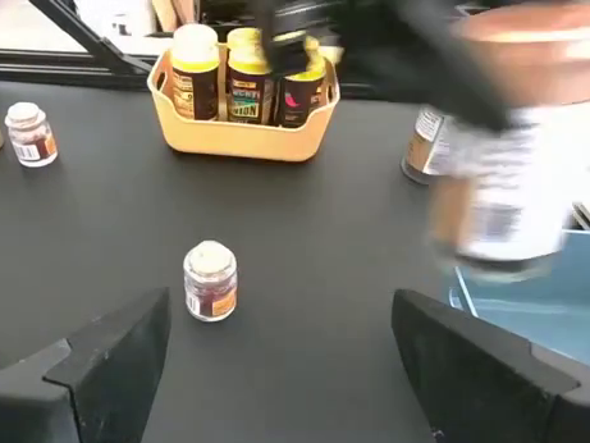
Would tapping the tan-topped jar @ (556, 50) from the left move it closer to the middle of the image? no
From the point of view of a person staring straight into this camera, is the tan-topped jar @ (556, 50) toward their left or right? left
